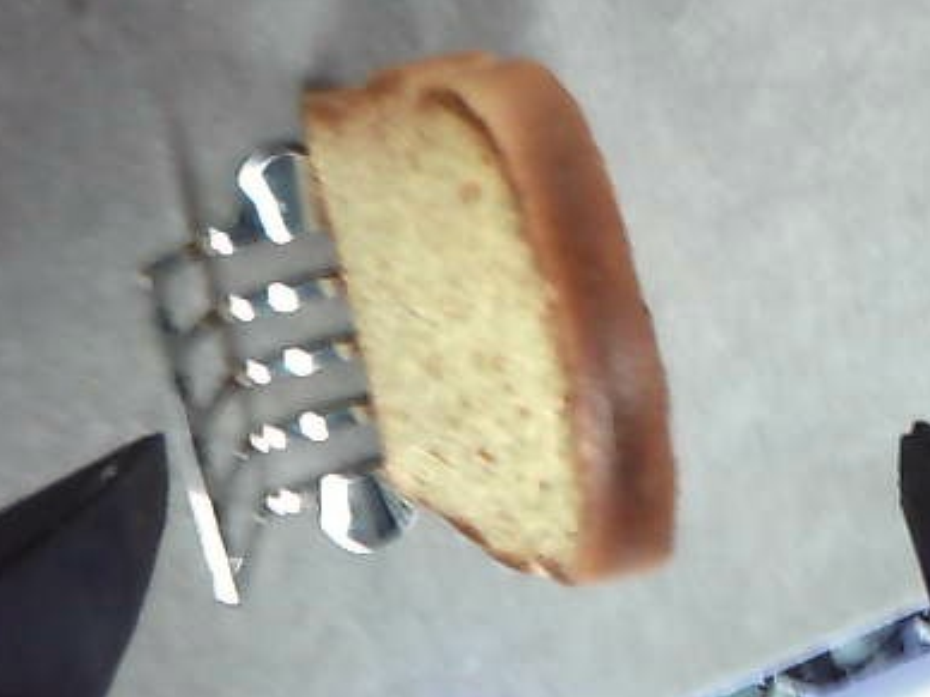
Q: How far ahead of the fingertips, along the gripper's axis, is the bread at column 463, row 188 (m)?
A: About 0.080 metres along the axis.
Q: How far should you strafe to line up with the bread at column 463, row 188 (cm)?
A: Approximately 1.4 centimetres left.
